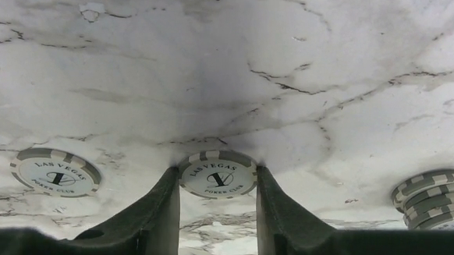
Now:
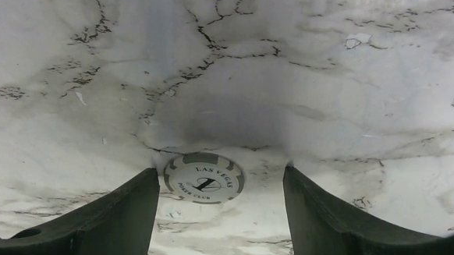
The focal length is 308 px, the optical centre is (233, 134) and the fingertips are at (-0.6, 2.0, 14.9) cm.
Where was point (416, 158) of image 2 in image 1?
[255, 132]
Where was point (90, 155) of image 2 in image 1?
out of view
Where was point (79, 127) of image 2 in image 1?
out of view
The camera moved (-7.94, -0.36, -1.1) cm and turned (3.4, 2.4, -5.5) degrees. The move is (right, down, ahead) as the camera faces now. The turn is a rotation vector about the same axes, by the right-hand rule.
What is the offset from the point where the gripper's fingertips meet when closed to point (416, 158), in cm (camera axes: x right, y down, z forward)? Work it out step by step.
In image 1: (255, 132)
Lens distortion: small
Without the rotation = (255, 132) rotated by (-3.4, -2.4, 5.5) degrees = (241, 152)
Shift in x = 241 - 416 = -175 px
Pixels from centre = 241 - 233 = 8 px
Depth = (focal length * move right - pixels from centre * move ahead) / shift = (308 * (-7.94) - 8 * (-1.1)) / (-175) = (-2445.52 - (-8.8)) / (-175) = -2436.72 / (-175) = 13.9 cm
Right of the camera = (x - centre x) * depth / focal length = (416 - 233) * 13.9 / 308 = 8.3 cm
Down from the camera = (y - centre y) * depth / focal length = (158 - 134) * 13.9 / 308 = 1.1 cm
From the fingertips = (right, down, depth) - fingertips = (8.3, 1.1, 13.9) - (-0.6, 2.0, 14.9) = (8.9, -0.9, -1.0) cm
If I closed now, would that point be between the fingertips? no
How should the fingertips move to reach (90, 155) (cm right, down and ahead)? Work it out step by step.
In image 1: out of view, so can't triangulate
Depth ≈ 14.5 cm
Right of the camera = (x - centre x) * depth / focal length = (90 - 233) * 14.5 / 308 = -6.7 cm
Down from the camera = (y - centre y) * depth / focal length = (155 - 134) * 14.5 / 308 = 1.0 cm
From the fingertips = (right, down, depth) - fingertips = (-6.7, 1.0, 14.5) - (-0.6, 2.0, 14.9) = (-6.1, -1.0, -0.4) cm
If I closed now, would that point be between the fingertips? no
